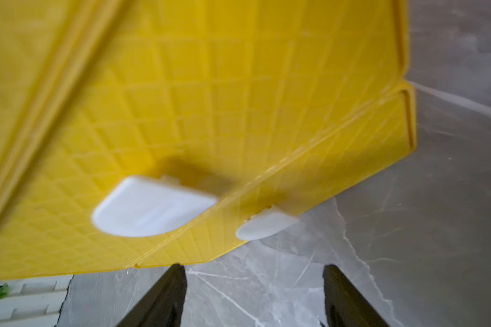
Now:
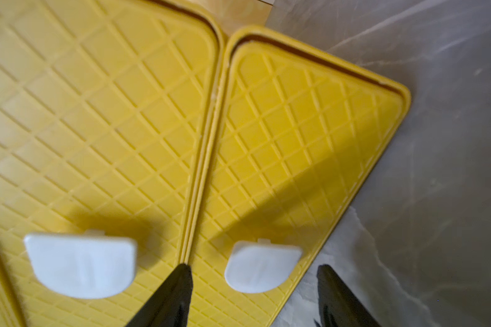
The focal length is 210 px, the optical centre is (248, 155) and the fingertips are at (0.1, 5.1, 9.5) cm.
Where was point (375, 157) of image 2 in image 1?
[369, 175]
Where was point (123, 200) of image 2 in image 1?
[221, 161]
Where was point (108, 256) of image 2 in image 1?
[188, 206]
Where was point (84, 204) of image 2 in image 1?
[187, 154]
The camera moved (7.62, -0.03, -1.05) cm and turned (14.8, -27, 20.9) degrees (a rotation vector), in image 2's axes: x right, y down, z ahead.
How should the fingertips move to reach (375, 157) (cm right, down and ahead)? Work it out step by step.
Same point in image 1: (369, 175)
Lens distortion: small
With the camera's turn undone = (369, 175) rotated by (-14.8, 27, -20.9) degrees = (592, 160)
Shift in x = 592 - 375 = 217 px
Pixels from centre = 592 - 248 = 344 px
Depth = (focal length * move right - pixels from centre * move ahead) / shift = (210 * 7.62 - 344 * (-1.05)) / 217 = (1600.2 - (-361.2)) / 217 = 1961.4 / 217 = 9.0 cm
Right of the camera = (x - centre x) * depth / focal length = (375 - 248) * 9.0 / 210 = 5.4 cm
Down from the camera = (y - centre y) * depth / focal length = (157 - 155) * 9.0 / 210 = 0.1 cm
Offset = (right, down, depth) - fingertips = (5.4, 0.1, 9.0) - (0.1, 5.1, 9.5) = (5.3, -5.0, -0.5) cm
Would closing now pinch that exact spot? no
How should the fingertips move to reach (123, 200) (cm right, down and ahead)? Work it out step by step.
Same point in image 1: (221, 161)
Lens distortion: small
With the camera's turn undone = (221, 161) rotated by (-14.8, 27, -20.9) degrees = (338, 210)
Shift in x = 338 - 123 = 215 px
Pixels from centre = 338 - 248 = 90 px
Depth = (focal length * move right - pixels from centre * move ahead) / shift = (210 * 7.62 - 90 * (-1.05)) / 215 = (1600.2 - (-94.5)) / 215 = 1694.7 / 215 = 7.9 cm
Right of the camera = (x - centre x) * depth / focal length = (123 - 248) * 7.9 / 210 = -4.7 cm
Down from the camera = (y - centre y) * depth / focal length = (200 - 155) * 7.9 / 210 = 1.7 cm
Offset = (right, down, depth) - fingertips = (-4.7, 1.7, 7.9) - (0.1, 5.1, 9.5) = (-4.8, -3.4, -1.6) cm
Would closing now pinch that exact spot? no
